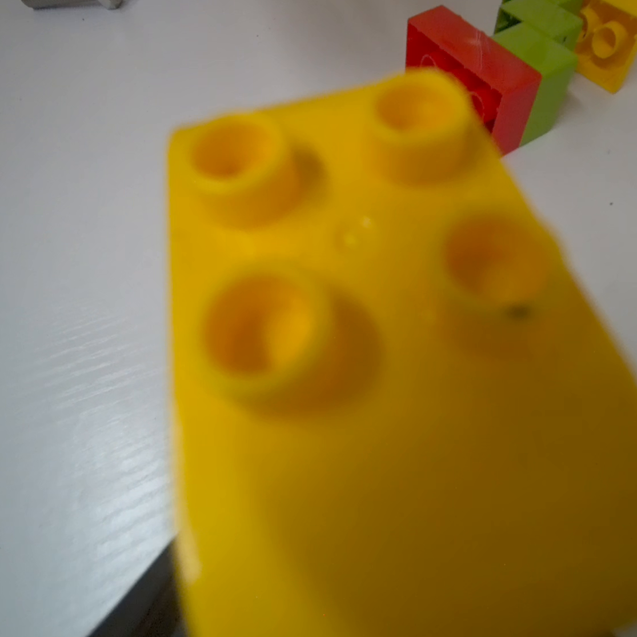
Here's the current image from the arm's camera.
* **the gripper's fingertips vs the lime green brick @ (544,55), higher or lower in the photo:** lower
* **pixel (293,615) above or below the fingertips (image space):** below
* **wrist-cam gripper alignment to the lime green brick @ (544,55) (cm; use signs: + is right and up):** (8.0, 10.7)
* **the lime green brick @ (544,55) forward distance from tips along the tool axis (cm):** 12.6
